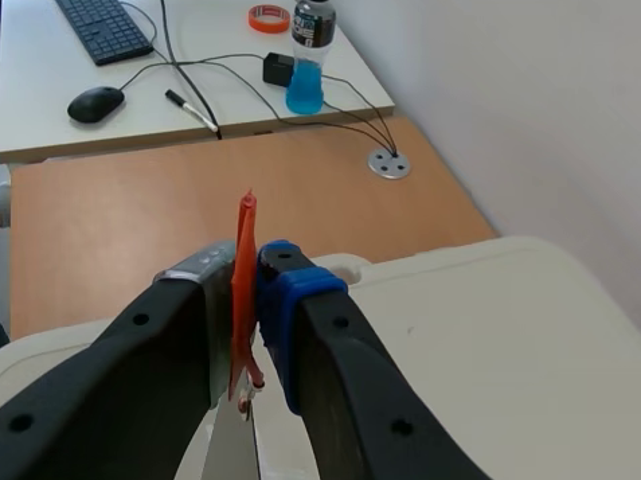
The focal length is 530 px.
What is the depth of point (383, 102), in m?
0.99
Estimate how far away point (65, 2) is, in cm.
107.6
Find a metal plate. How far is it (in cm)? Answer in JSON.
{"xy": [390, 167], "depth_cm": 89.0}
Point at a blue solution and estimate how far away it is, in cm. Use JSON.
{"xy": [304, 100], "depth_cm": 93.8}
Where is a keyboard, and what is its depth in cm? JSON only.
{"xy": [101, 22], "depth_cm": 104.1}
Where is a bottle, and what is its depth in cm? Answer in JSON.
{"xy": [313, 30], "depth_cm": 82.3}
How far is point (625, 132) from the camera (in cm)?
58.4
